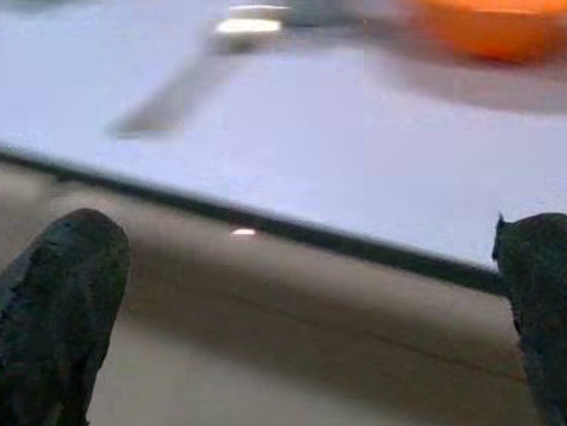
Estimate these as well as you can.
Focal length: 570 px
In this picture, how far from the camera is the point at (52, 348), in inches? Close to 2.8 in.
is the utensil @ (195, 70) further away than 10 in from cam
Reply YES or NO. YES
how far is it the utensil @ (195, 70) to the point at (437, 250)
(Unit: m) About 0.245 m apart.
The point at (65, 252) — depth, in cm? It's about 7.9 cm away.
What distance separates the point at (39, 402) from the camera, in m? Estimated at 0.067 m.
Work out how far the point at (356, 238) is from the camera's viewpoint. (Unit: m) 0.296 m.
